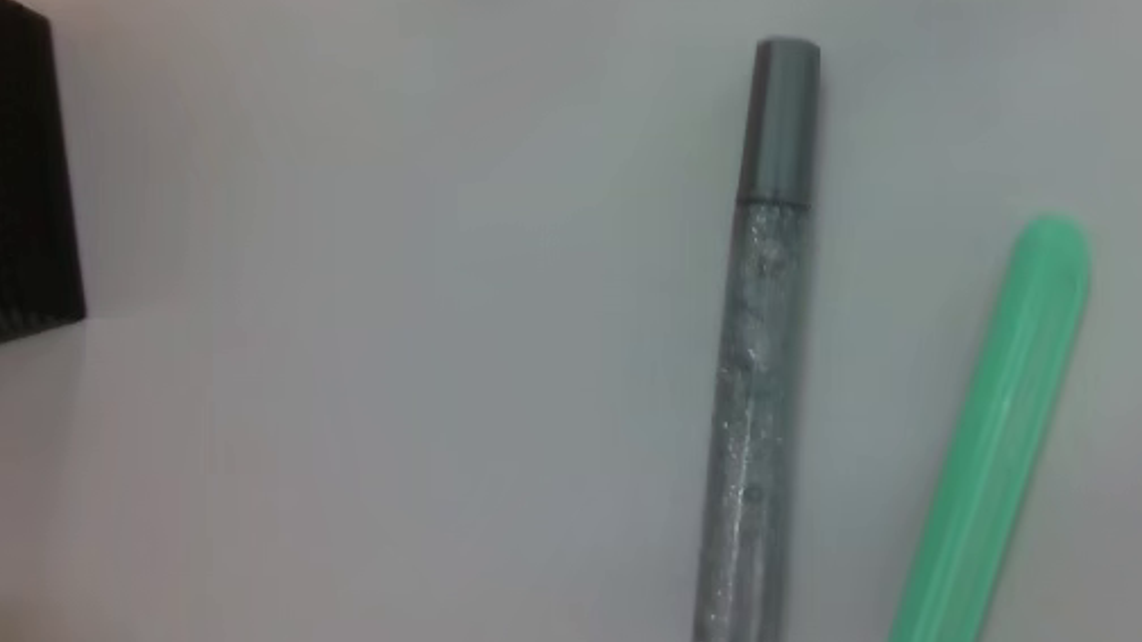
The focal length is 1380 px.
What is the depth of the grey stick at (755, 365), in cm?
24.9
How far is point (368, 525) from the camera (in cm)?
26.6
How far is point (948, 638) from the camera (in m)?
0.230
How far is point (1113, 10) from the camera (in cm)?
25.7
